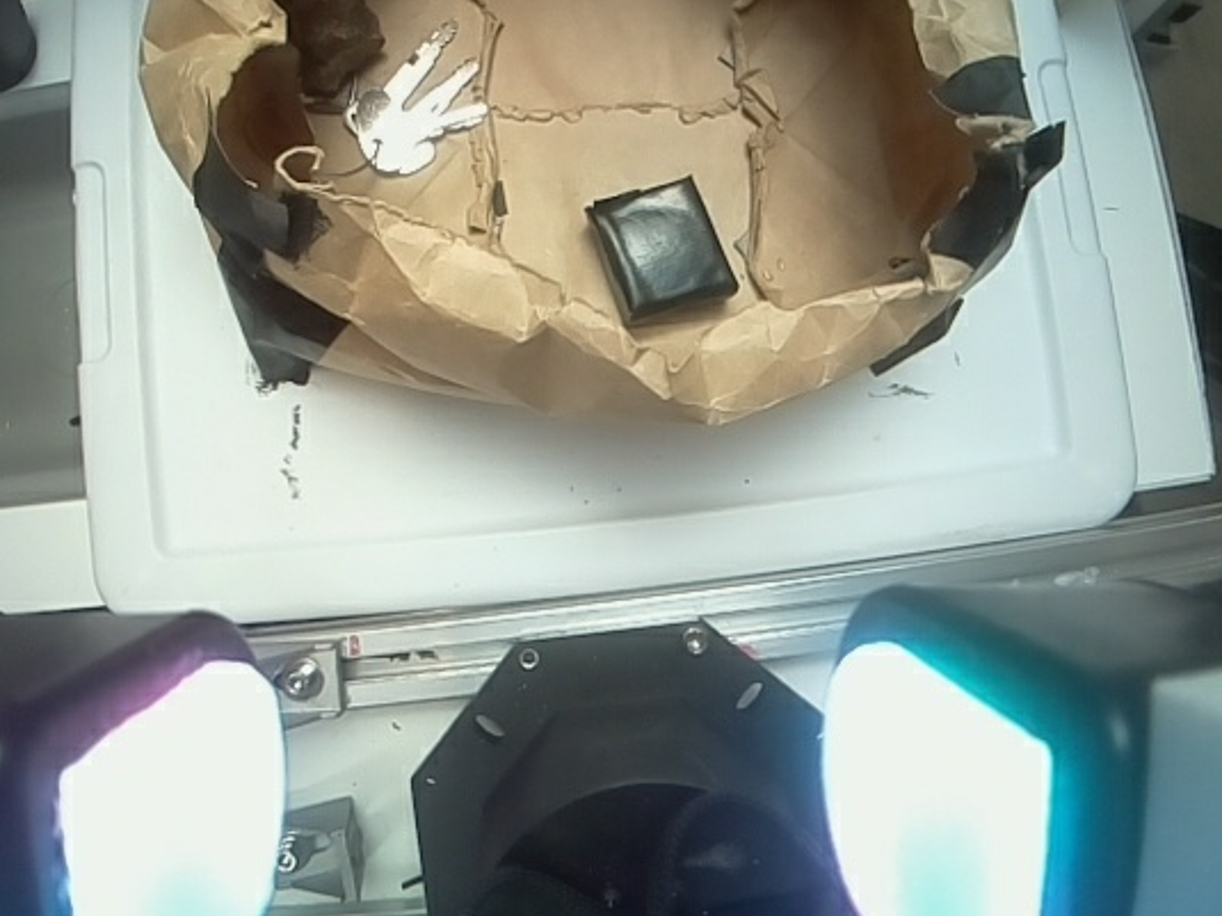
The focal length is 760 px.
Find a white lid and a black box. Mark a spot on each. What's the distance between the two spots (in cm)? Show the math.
White lid: pixel (590, 485), depth ≈ 28.9 cm
Black box: pixel (658, 250), depth ≈ 27.6 cm
Difference across the image ≈ 9.1 cm
Depth difference = 28.9 - 27.6 = 1.3 cm
Distance = √(difference across the image² + depth difference²) = √(9.1² + 1.3²) = 9.2 cm
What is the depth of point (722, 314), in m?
0.289
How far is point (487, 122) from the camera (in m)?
0.301
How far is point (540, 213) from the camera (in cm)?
30.0
